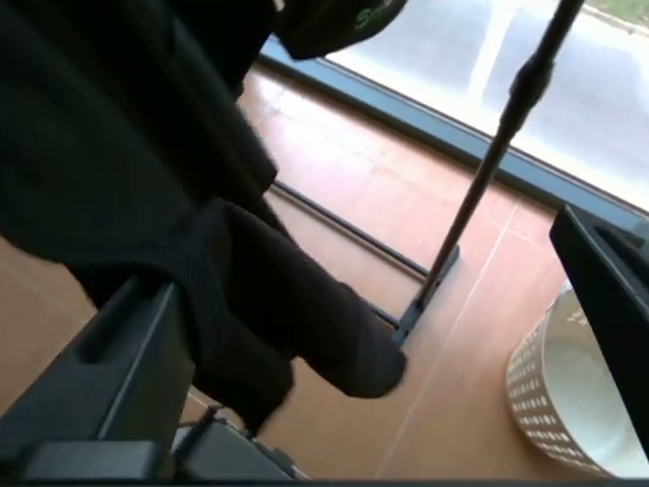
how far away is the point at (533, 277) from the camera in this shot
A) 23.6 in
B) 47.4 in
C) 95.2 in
B)
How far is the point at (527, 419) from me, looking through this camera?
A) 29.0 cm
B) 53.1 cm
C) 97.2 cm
C)
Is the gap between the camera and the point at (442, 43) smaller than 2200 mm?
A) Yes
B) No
A)
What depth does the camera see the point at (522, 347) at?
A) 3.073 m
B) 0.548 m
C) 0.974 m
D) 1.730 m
C)
